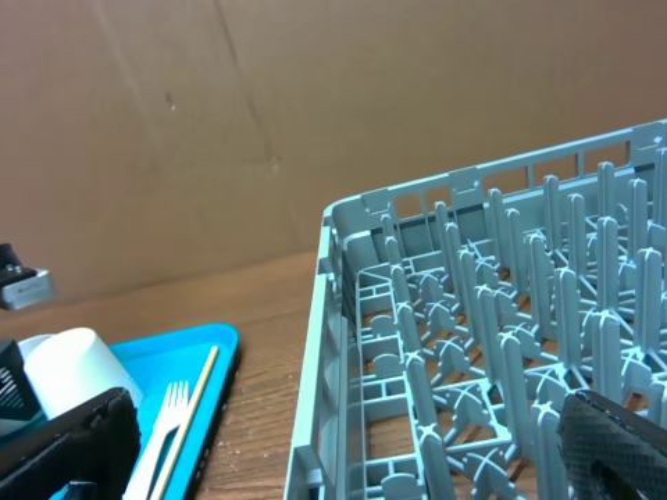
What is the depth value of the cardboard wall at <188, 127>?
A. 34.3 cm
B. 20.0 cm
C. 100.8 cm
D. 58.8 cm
D. 58.8 cm

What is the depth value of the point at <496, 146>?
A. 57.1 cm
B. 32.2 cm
A. 57.1 cm

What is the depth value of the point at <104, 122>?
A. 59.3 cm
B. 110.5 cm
A. 59.3 cm

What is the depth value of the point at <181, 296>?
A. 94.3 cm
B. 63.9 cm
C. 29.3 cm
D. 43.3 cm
B. 63.9 cm

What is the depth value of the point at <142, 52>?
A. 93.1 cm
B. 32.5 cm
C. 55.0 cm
C. 55.0 cm

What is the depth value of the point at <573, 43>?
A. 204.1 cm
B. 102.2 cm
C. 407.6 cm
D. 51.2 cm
D. 51.2 cm

